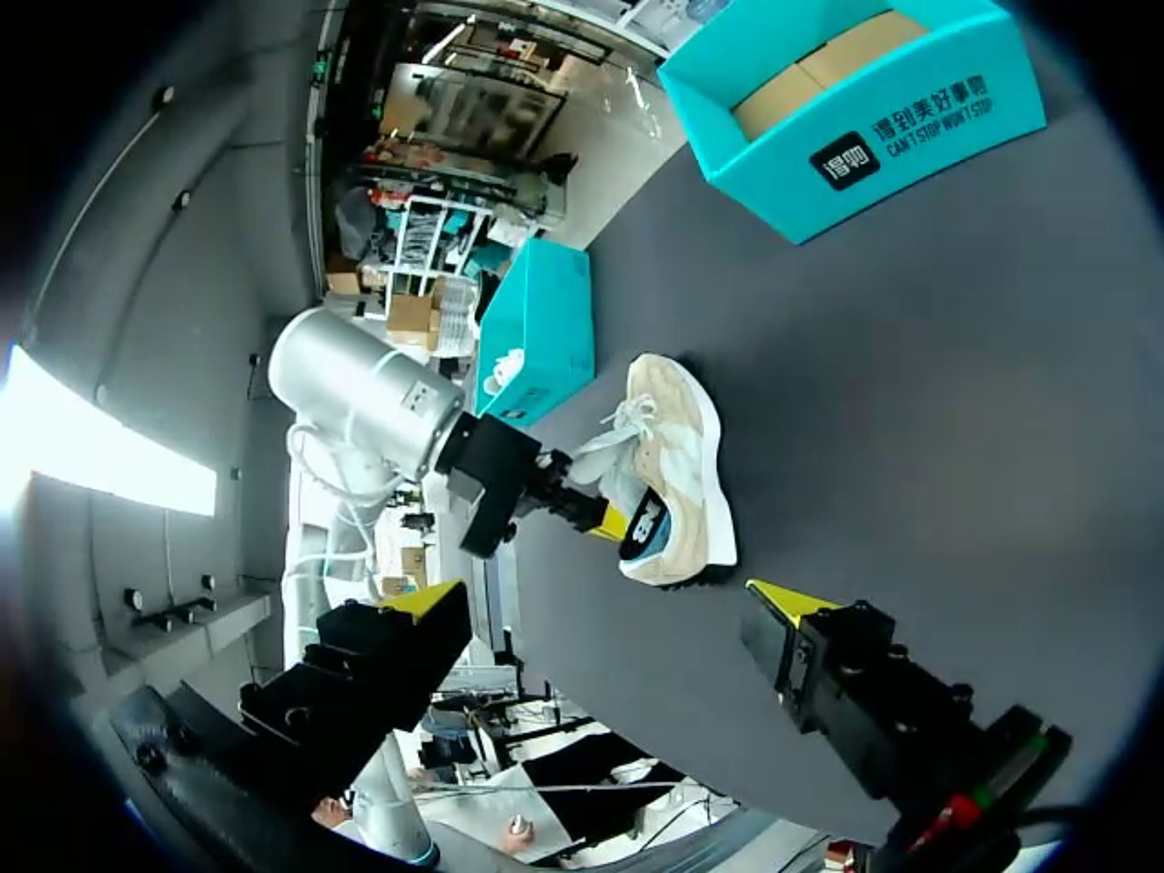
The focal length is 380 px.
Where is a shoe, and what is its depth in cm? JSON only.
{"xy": [657, 459], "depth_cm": 39.0}
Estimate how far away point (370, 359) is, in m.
0.270
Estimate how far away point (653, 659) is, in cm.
49.5
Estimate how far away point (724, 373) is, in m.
0.428
